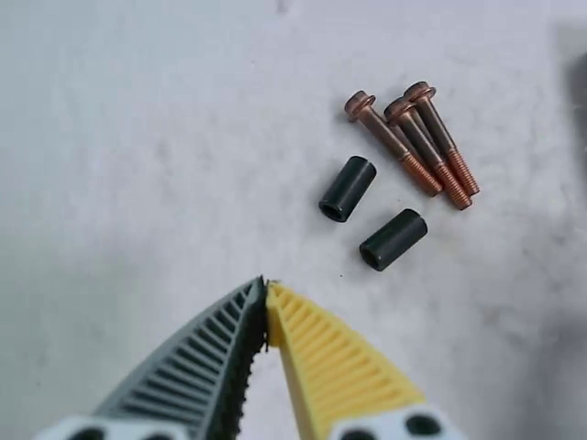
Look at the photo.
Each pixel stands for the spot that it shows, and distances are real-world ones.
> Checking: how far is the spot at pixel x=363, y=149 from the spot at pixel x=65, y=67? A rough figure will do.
19 cm
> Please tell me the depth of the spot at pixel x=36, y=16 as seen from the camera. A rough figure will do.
27 cm
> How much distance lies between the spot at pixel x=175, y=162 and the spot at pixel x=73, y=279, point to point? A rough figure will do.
8 cm
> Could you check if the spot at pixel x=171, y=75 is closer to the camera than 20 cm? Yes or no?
no
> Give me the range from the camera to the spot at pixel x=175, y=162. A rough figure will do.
24 cm
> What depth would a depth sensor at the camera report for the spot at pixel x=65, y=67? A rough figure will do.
26 cm
